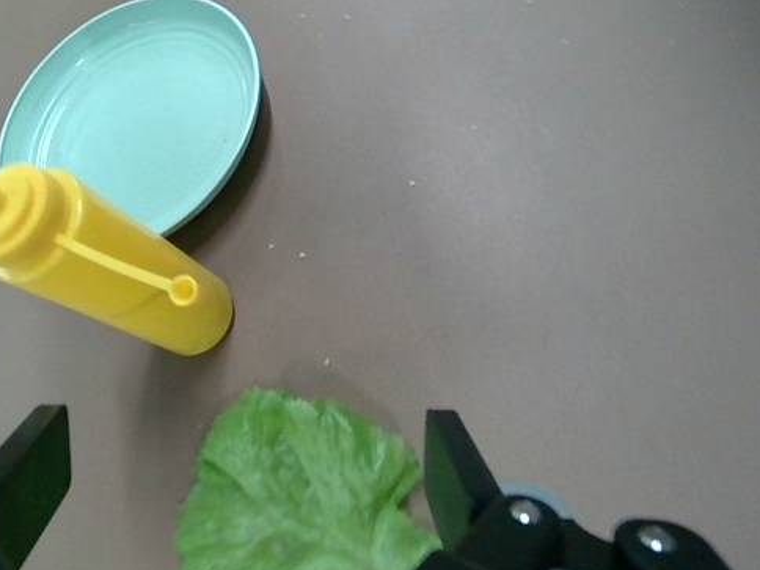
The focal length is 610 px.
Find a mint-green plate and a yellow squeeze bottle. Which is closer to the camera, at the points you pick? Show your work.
Mint-green plate: pixel (140, 104), depth ≈ 42.4 cm
Yellow squeeze bottle: pixel (54, 239), depth ≈ 21.7 cm
Depths: 21.7 < 42.4
Answer: yellow squeeze bottle
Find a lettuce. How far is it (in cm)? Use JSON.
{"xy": [300, 489], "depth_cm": 27.8}
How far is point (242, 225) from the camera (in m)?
0.36
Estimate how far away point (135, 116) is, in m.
0.42
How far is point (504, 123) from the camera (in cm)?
33.1
